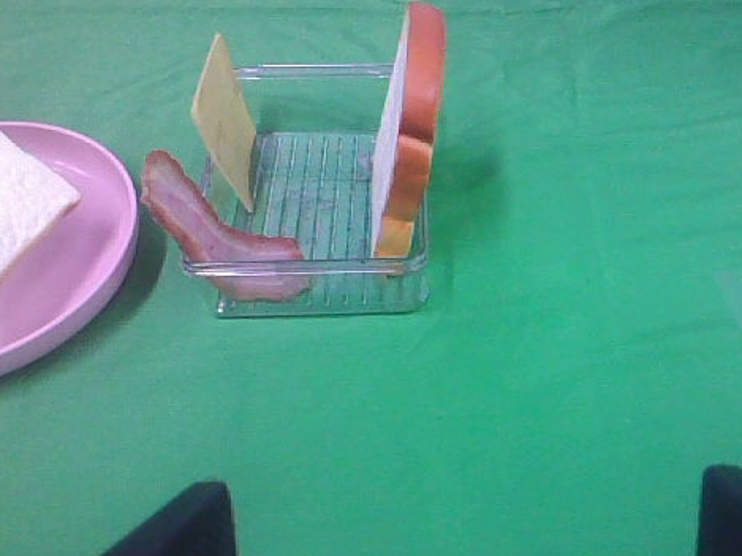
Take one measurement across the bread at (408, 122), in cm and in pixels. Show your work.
True size ≈ 13.9 cm
Edges: (387, 256), (427, 5)
Size in pixels = √((427 − 387)² + (256 − 5)²) = 254 px
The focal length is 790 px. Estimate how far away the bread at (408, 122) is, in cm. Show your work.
Distance = focal length × true size / size in pixels = 790 × 13.9 / 254 = 43.2 cm
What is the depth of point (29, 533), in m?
0.375
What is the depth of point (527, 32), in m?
0.660
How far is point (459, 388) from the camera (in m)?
0.432
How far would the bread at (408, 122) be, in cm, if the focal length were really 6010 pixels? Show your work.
Distance = focal length × true size / size in pixels = 6010 × 13.9 / 254 = 328.9 cm
